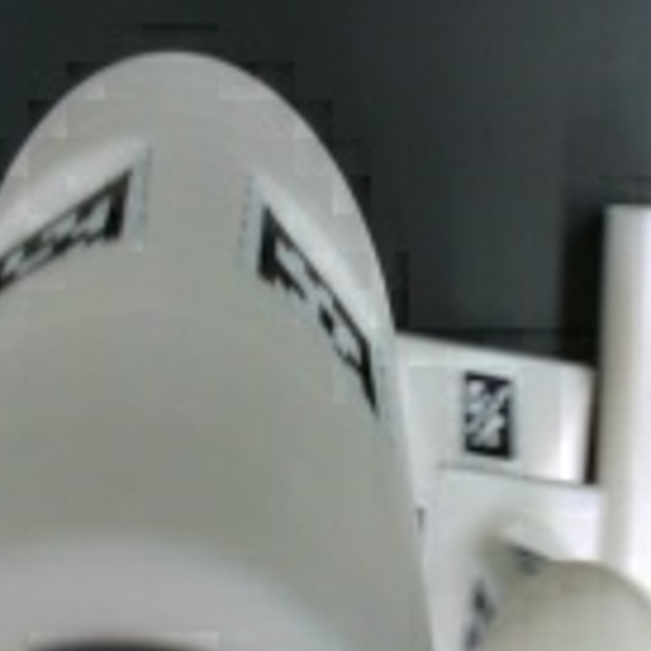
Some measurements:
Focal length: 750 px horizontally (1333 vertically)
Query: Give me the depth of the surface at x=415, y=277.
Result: About 28.8 centimetres from the camera.
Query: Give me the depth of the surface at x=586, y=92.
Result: About 28.6 centimetres from the camera.
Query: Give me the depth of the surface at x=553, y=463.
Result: About 27.6 centimetres from the camera.
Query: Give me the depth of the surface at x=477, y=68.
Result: About 28.4 centimetres from the camera.
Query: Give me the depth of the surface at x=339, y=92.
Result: About 28.2 centimetres from the camera.
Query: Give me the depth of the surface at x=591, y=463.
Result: About 28.5 centimetres from the camera.
